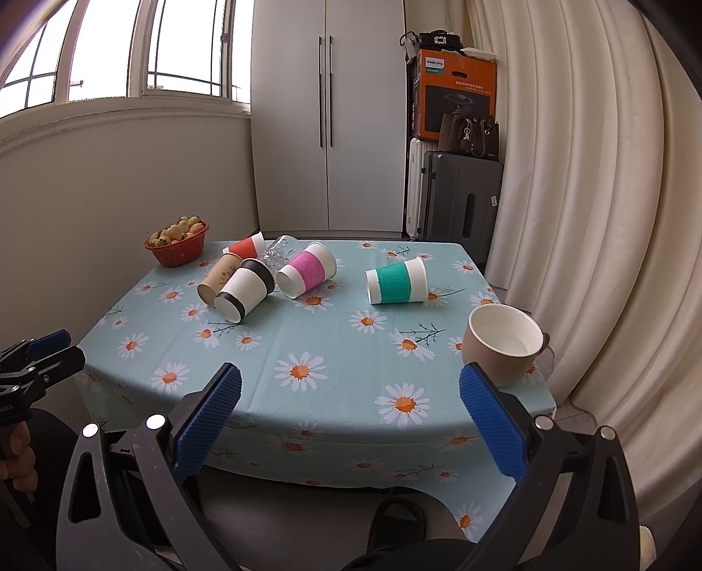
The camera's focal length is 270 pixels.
- Depth estimate for pixel (524, 203), please. (in inches)
- approx. 38.0 inches
- Which of these is closer to the viewer: pixel (241, 214) or pixel (171, 392)?
- pixel (171, 392)
- Need depth of pixel (565, 248) from the camera. (in inches)
- approx. 27.5 inches
- If I'm looking through this camera, how far away is pixel (536, 121)? (in inches)
- approx. 29.1 inches
- is pixel (296, 479) behind pixel (309, 108) depth-wise
Return a boolean.
- false
